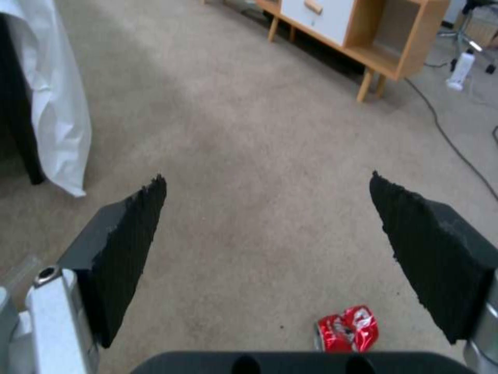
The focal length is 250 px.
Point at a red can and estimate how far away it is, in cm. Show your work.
Location: (350, 331)
Endpoints: (317, 335), (377, 326)
Apparent span = √((377 - 317)² + (335 - 326)²) = 61 px
Actual span ≈ 12.4 cm
Depth = focal length × actual span / apparent span = 250 × 12.4 / 61 = 50.8 cm
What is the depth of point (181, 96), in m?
1.046
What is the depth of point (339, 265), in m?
0.638
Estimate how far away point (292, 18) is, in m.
1.447
